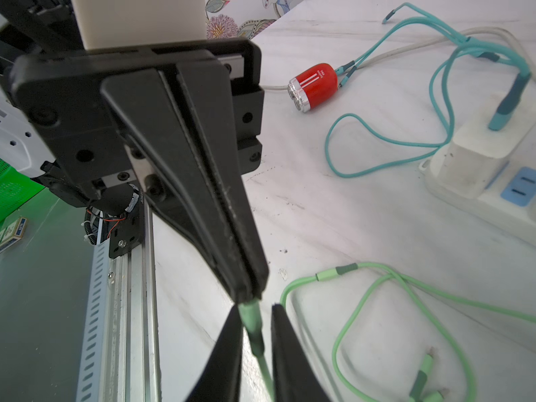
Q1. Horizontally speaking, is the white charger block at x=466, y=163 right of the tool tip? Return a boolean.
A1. True

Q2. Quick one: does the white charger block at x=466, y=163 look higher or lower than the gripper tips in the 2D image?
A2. In the 2D image, the white charger block at x=466, y=163 appears higher than the gripper tips.

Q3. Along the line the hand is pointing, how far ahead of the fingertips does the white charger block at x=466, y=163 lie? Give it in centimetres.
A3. Around 9.8 cm to go.

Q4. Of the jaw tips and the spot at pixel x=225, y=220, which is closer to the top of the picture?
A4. The spot at pixel x=225, y=220 is closer to the top edge than the jaw tips.

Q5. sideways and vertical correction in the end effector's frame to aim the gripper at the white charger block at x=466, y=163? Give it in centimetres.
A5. Shift 15.5 cm to the right and 3.1 cm up.

